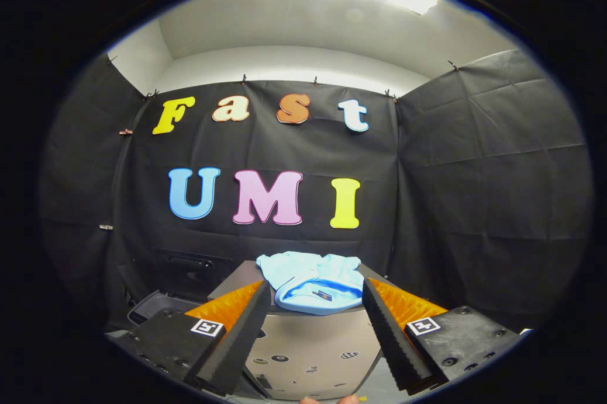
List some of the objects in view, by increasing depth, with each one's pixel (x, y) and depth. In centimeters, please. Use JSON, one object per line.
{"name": "light blue cloth", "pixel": [308, 283], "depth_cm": 33.4}
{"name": "blue letter U", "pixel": [179, 177], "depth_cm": 85.7}
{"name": "pink letter M", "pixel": [283, 192], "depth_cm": 96.7}
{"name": "yellow letter I", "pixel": [345, 188], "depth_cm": 102.1}

